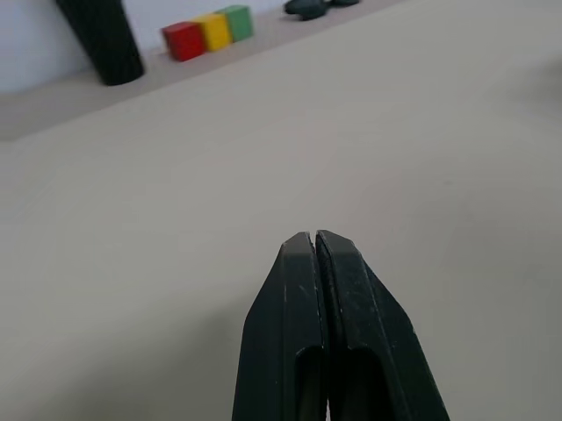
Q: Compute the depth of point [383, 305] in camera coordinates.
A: 6.7 cm
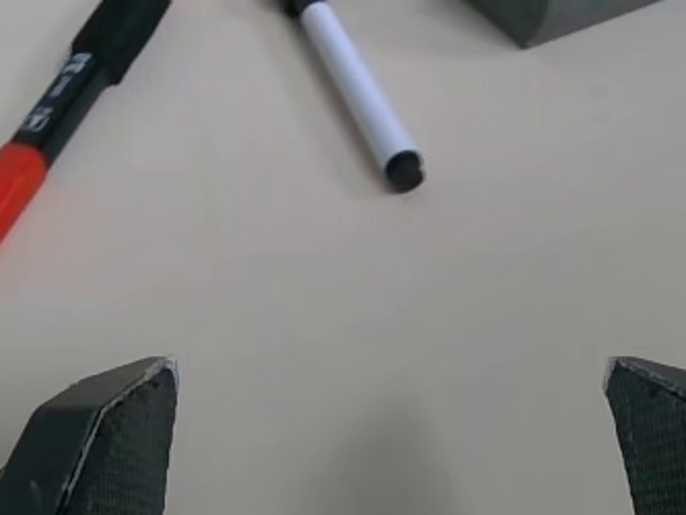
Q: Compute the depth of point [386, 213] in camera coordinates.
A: 18.6 cm
